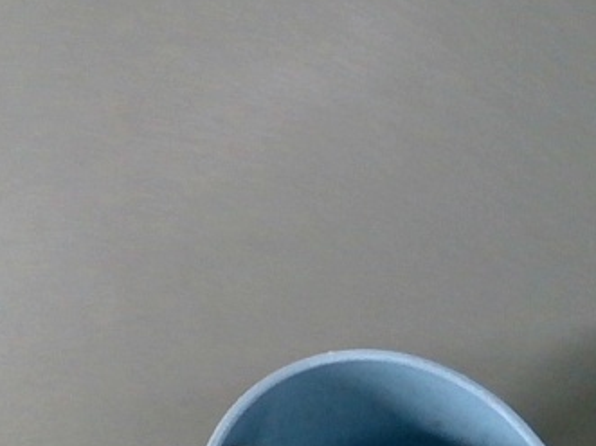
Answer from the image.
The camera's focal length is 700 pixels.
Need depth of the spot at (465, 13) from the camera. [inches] 8.9 inches
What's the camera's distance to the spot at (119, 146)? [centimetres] 31.4 centimetres
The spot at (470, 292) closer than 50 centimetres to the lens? yes
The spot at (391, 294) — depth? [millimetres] 256 millimetres
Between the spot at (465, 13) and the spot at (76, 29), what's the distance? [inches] 7.1 inches
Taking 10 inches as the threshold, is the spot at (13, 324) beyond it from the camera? yes
